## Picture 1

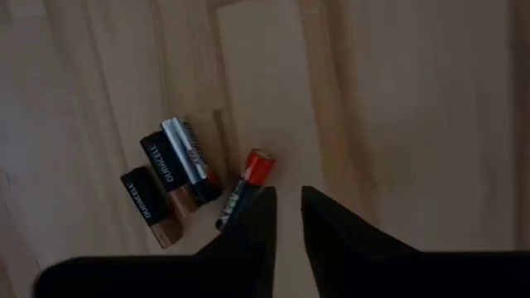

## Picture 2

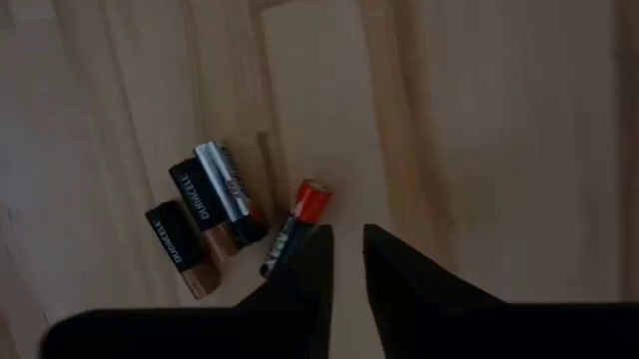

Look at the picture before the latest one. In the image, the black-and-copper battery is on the left.
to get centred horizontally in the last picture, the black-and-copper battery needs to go right.
